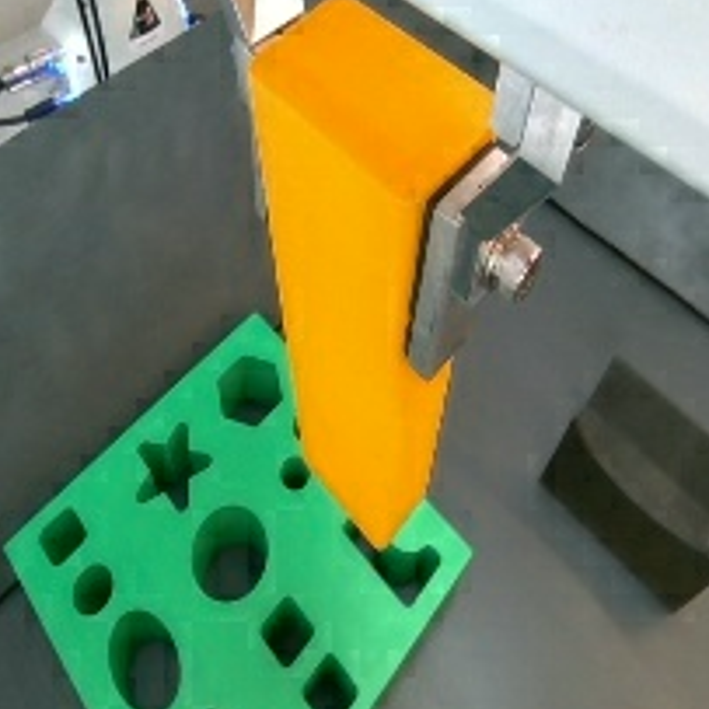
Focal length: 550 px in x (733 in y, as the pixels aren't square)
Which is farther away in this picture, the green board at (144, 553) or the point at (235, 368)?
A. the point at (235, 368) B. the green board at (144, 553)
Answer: A
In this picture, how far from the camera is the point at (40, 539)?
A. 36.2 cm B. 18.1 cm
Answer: A
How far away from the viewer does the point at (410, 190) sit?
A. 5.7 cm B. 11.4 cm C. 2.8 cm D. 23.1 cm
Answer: B
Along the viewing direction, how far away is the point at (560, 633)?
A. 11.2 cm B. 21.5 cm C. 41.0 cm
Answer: C
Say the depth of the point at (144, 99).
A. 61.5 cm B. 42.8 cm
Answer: B
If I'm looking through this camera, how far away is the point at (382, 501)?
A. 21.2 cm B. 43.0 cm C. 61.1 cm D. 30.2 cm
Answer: A
